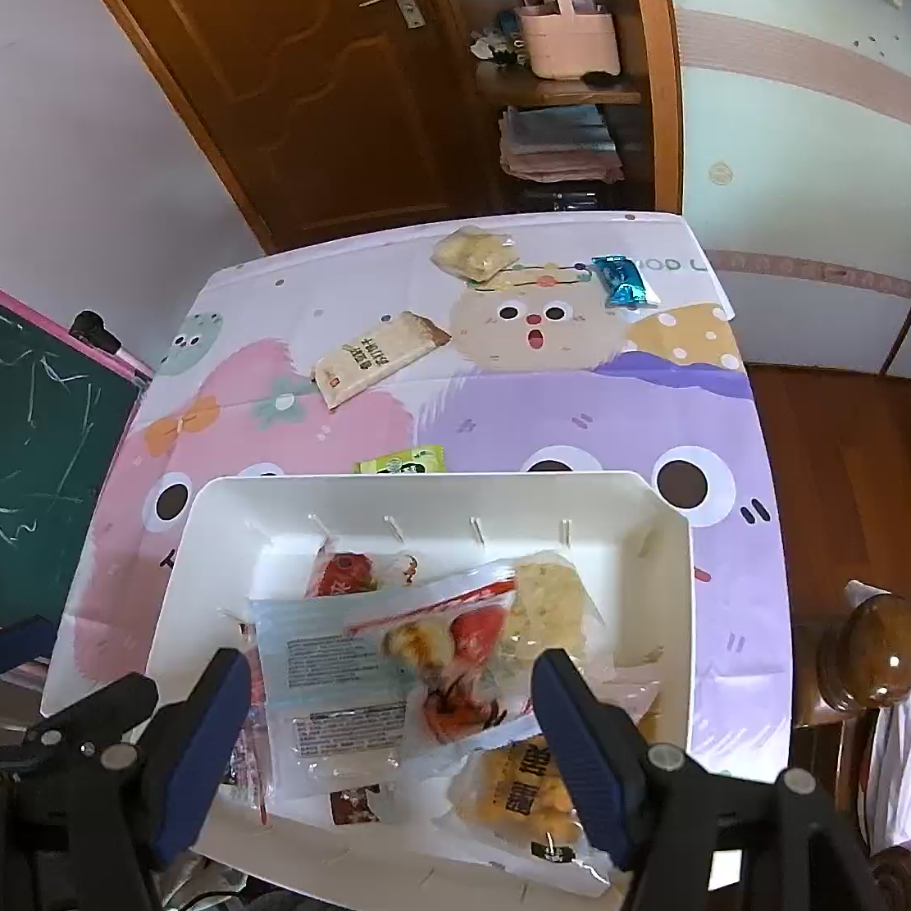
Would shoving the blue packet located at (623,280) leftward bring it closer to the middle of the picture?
yes
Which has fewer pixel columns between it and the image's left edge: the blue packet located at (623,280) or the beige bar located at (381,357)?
the beige bar
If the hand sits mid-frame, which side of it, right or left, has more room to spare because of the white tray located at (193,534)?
right
